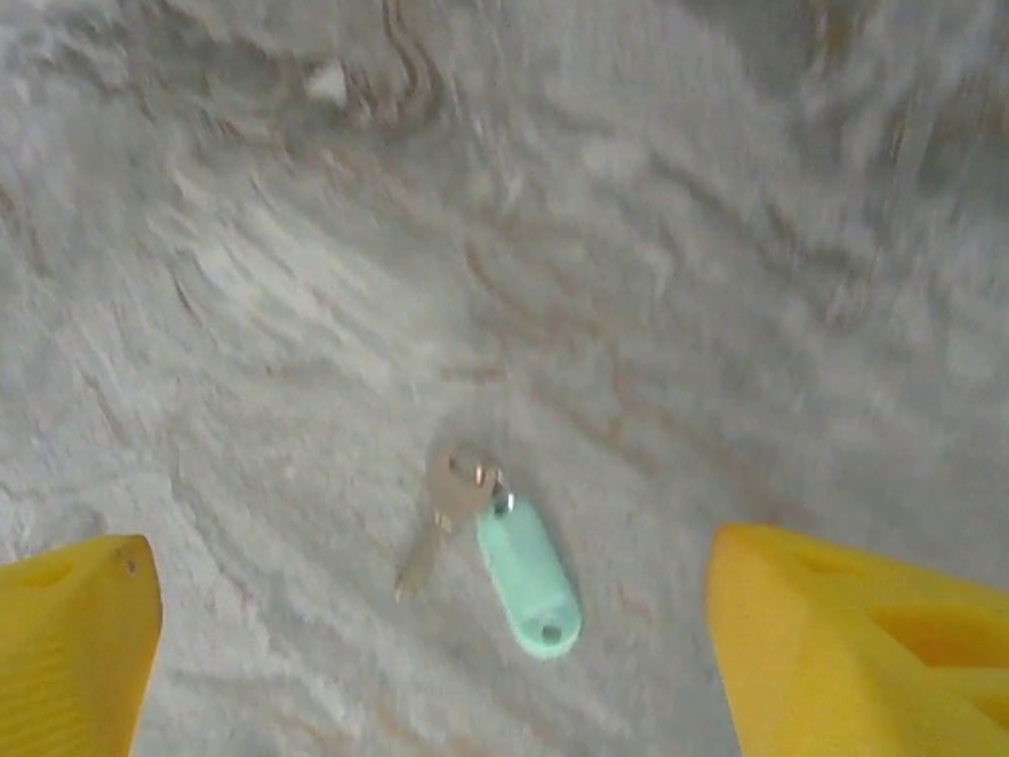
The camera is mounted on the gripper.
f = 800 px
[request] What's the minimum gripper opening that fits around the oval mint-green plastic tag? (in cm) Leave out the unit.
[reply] 2.3
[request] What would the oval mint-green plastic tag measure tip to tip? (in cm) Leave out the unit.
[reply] 4.6
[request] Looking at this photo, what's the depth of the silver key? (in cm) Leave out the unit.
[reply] 26.7
